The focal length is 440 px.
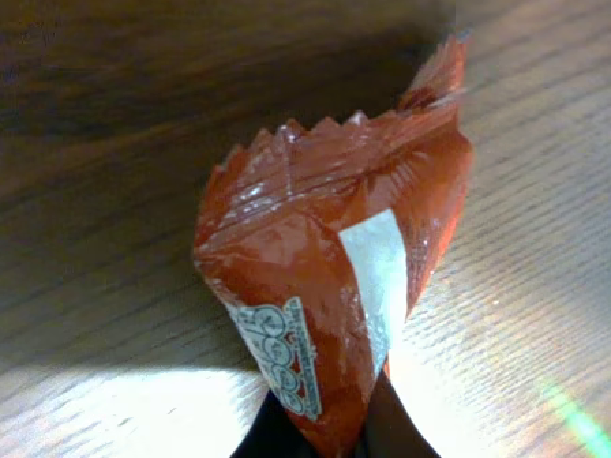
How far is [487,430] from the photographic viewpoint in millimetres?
164

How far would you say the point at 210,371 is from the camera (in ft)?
0.298

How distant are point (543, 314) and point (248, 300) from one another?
107 millimetres

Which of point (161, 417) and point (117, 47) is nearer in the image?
point (117, 47)

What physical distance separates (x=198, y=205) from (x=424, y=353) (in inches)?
3.08

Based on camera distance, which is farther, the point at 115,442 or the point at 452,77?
the point at 115,442

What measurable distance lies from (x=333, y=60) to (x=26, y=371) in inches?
2.78

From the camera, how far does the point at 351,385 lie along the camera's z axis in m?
0.065

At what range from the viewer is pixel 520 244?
0.108 m

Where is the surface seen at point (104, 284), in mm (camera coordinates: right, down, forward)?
(-32, 9, 71)

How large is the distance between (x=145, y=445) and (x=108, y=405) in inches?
0.65

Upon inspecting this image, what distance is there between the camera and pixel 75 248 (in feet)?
0.217

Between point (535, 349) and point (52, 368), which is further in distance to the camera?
point (535, 349)

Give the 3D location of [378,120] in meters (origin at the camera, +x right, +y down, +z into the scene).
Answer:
(0.011, -0.016, 0.064)

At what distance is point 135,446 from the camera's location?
95mm

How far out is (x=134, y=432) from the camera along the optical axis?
9.2cm

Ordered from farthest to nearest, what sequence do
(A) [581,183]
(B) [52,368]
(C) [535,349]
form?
(C) [535,349], (A) [581,183], (B) [52,368]

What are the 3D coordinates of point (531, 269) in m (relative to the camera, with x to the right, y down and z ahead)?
(0.060, 0.011, 0.116)

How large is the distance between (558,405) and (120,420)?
6.77 inches

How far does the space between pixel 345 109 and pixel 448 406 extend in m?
0.111

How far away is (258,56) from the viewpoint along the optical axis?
0.061 m

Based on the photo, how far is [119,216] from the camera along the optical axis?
0.066m

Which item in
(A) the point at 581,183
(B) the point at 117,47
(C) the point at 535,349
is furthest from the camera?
(C) the point at 535,349
